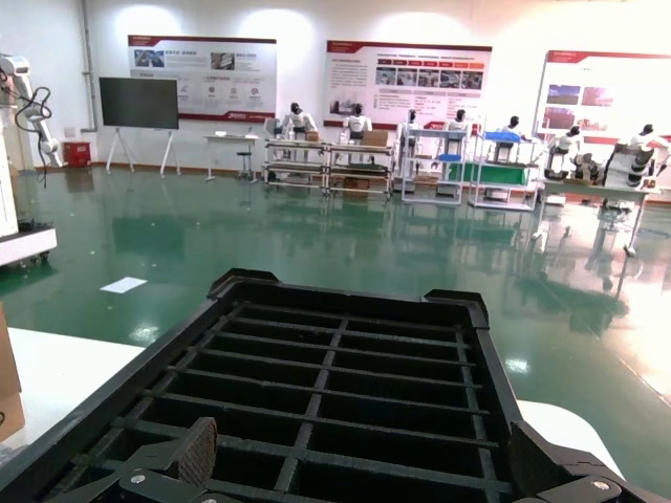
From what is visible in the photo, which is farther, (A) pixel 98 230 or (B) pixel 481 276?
(A) pixel 98 230

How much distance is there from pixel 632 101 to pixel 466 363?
662.6 cm

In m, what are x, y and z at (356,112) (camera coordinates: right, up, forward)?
(0.298, 2.195, 6.358)

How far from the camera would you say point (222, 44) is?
258.06 inches

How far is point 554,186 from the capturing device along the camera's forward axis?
13.474 ft

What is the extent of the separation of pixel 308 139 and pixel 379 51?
1.660m

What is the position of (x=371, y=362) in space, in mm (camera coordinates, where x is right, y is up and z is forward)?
(37, -117, 445)

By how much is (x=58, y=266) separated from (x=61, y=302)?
0.675 meters

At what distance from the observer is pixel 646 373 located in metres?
2.137

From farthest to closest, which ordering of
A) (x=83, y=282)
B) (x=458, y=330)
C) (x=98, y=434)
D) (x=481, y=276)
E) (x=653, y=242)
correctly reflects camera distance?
(x=653, y=242), (x=481, y=276), (x=83, y=282), (x=458, y=330), (x=98, y=434)

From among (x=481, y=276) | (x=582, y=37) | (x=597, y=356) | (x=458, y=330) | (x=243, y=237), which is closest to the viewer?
(x=458, y=330)

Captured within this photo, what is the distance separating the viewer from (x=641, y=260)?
13.064 ft

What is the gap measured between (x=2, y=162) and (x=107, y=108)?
463.2 cm

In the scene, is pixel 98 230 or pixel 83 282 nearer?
pixel 83 282

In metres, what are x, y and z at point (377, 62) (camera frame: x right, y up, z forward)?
(0.602, 2.876, 6.124)

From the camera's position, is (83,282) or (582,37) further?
(582,37)

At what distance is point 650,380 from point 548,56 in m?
4.968

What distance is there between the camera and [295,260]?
334.6 centimetres

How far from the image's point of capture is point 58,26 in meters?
6.460

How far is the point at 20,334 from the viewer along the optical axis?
0.681 m

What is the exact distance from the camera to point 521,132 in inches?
230.60

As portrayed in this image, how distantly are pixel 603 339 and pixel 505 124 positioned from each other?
4249 mm

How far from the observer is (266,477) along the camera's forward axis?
0.330 meters
